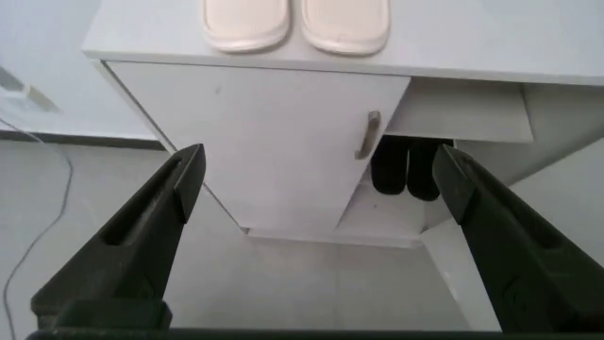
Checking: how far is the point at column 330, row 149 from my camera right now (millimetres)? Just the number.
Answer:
407
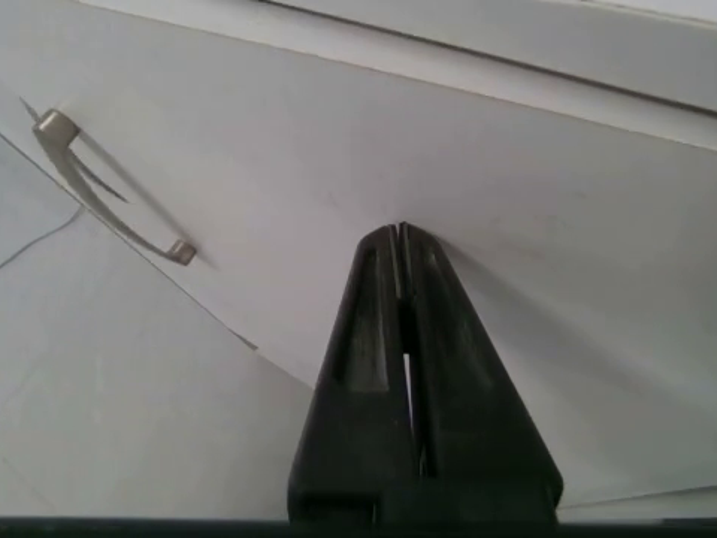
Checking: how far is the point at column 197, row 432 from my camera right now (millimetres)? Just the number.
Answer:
943
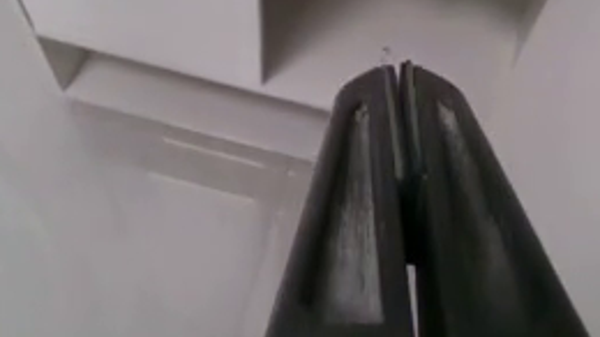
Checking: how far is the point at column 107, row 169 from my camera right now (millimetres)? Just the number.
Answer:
993
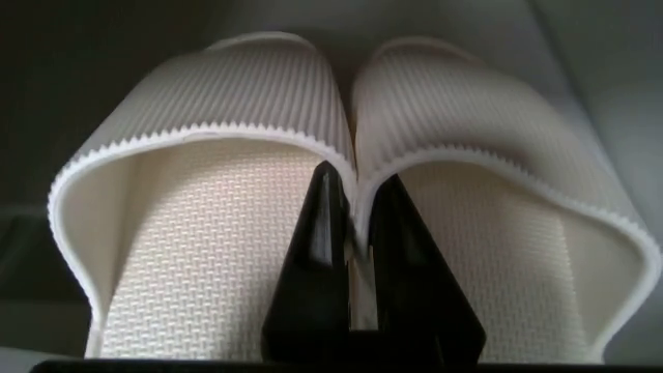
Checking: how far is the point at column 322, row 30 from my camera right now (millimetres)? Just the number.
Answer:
180
